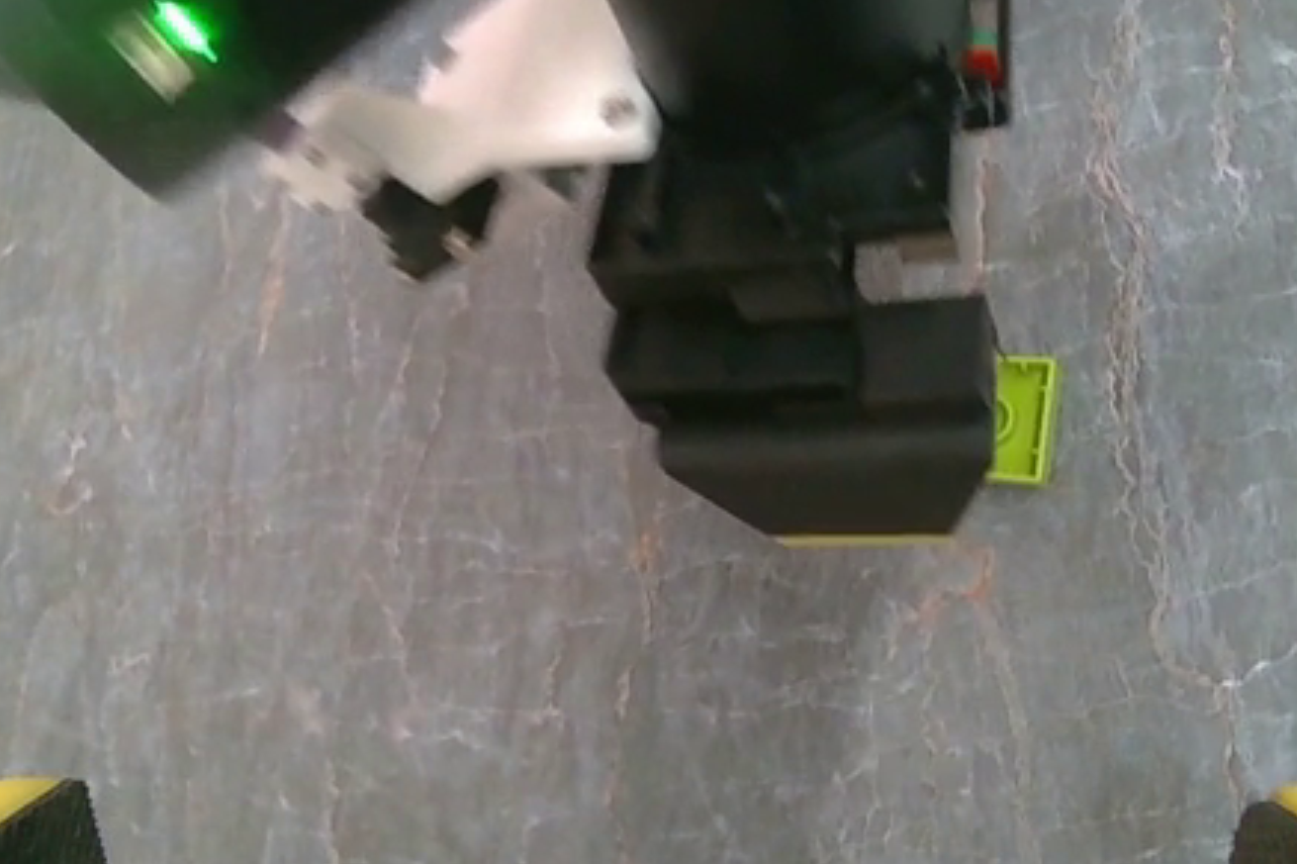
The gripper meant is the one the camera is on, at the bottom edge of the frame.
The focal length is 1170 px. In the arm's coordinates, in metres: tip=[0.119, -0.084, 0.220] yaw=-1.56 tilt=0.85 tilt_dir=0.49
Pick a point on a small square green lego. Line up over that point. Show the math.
Small square green lego: pixel (1025, 378)
Where the gripper would land: (1110, 765)
Error right in the picture ≈ -0.009 m
Error up in the picture ≈ 0.096 m
Picture right, in the arm's axes = (cos(yaw), sin(yaw)) = (cos(-1.56), sin(-1.56)) = (0.011, -1.000)
Picture up, in the arm's axes = (-sin(yaw), cos(yaw)) = (1.000, 0.011)
Move = error right × picture right + error up × picture up = -0.009 × (0.011, -1.000) + 0.096 × (1.000, 0.011) = (0.096, 0.010) m
Target = tip + move = (0.119, -0.084) + (0.096, 0.010) = (0.215, -0.074) m
Length of the move = √(0.096² + 0.010²) = 0.097 m
Lined up already (within 0.02 m)? 0.097 ≥ 0.02, so no
